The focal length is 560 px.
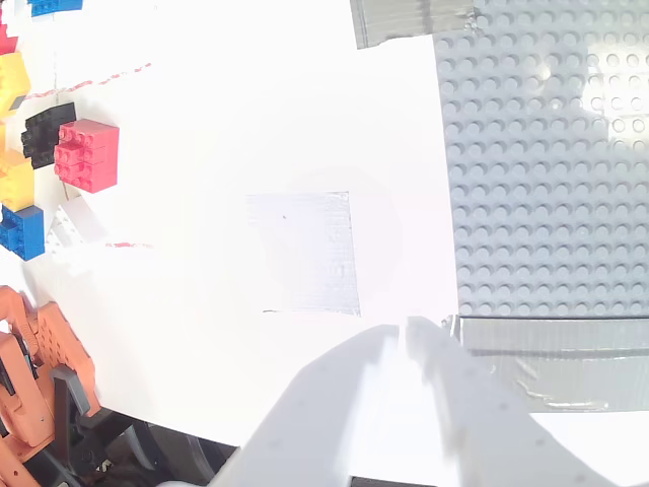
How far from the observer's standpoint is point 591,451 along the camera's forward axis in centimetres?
22.3

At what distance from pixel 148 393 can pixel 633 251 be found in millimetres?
299

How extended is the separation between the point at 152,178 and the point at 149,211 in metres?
0.019

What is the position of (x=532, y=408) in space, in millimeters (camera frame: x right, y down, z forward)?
(81, 84, 228)

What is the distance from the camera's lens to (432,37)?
198 mm

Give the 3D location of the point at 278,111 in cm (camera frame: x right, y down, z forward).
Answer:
(-3.3, -4.8, 23.4)

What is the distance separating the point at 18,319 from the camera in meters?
0.328

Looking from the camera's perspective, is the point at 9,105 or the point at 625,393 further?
the point at 9,105

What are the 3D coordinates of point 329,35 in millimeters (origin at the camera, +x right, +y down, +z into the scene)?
(-11, -76, 215)

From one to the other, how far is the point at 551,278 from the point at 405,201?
0.067 m

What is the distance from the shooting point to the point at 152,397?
0.328 meters

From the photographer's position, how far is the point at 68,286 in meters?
0.330

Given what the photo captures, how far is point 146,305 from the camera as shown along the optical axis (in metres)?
0.302

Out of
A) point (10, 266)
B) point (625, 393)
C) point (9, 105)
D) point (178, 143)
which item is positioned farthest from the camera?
point (10, 266)

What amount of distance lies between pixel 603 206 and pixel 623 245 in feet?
0.058

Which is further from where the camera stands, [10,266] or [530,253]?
[10,266]

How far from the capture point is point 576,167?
190 millimetres

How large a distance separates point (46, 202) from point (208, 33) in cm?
17.9

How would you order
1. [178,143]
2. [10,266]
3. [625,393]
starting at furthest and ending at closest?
[10,266]
[178,143]
[625,393]

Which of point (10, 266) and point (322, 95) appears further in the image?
point (10, 266)

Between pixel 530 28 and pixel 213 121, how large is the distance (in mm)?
148

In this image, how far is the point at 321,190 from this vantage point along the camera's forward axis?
0.237 m

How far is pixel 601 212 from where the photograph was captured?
191 mm
